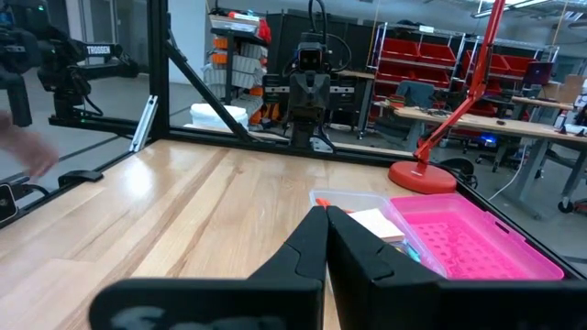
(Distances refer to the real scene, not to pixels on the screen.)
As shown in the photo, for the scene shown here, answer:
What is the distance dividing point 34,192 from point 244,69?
2.306 meters

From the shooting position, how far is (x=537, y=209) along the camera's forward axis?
2.706m

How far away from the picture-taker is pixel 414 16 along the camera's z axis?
4393 mm

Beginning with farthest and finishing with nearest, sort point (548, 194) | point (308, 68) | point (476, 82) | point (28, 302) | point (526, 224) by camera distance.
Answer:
1. point (548, 194)
2. point (526, 224)
3. point (476, 82)
4. point (308, 68)
5. point (28, 302)

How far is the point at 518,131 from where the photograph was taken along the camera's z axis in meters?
2.260

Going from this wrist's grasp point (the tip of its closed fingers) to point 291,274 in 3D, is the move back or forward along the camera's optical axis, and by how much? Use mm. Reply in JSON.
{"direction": "back", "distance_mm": 49}

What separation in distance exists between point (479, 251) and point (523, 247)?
0.053 m

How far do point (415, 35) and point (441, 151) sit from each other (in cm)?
166.5

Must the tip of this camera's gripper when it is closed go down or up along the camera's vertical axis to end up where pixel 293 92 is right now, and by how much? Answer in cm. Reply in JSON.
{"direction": "up", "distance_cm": 15.8}

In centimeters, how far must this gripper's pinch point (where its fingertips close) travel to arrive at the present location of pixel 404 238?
30.2

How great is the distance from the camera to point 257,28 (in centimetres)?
250.5

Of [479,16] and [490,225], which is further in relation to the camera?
[479,16]

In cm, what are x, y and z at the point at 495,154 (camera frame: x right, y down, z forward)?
(253.6, -14.2, 373.3)

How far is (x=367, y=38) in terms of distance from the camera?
408.6cm

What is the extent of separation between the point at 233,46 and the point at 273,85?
6.836 feet

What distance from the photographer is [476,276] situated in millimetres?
368

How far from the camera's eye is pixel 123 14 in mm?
4529

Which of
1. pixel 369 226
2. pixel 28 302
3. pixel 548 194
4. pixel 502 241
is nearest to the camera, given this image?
pixel 28 302

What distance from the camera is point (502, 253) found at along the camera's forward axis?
0.410 m

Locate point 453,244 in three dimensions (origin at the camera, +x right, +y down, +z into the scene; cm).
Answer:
(23.4, 11.6, 43.6)

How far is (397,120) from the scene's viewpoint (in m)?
3.161

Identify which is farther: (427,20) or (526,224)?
(427,20)

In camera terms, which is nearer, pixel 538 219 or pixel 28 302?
pixel 28 302

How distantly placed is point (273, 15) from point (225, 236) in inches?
167.79

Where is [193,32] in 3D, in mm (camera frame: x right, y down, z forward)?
(-1609, -2117, 4704)

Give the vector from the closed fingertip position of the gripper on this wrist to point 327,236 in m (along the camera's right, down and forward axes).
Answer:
(-0.001, 0.001, -0.027)

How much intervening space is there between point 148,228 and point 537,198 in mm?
3670
